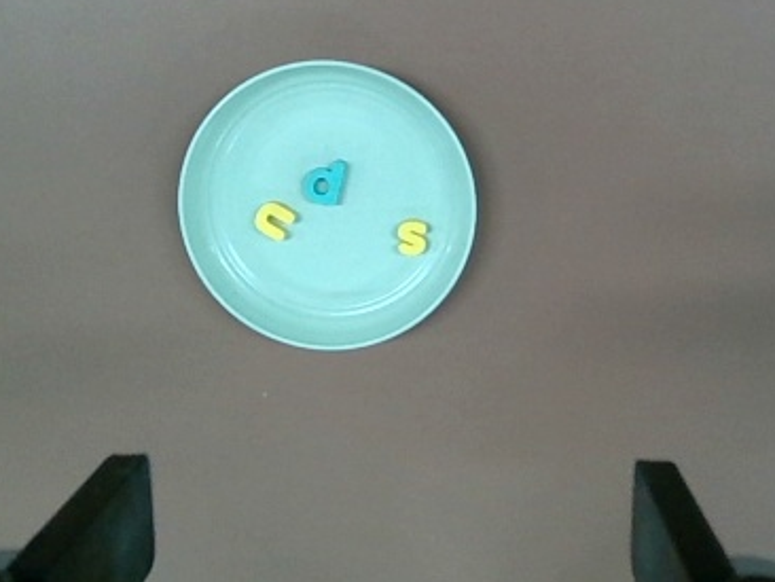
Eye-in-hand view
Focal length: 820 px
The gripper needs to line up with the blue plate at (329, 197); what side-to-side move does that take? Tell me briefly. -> Should be 7.0 centimeters to the left.
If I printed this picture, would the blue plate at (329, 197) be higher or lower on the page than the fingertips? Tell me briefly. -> In the picture, the blue plate at (329, 197) appears higher than the fingertips.
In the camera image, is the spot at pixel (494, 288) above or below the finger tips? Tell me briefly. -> In the camera image, the spot at pixel (494, 288) is above the finger tips.
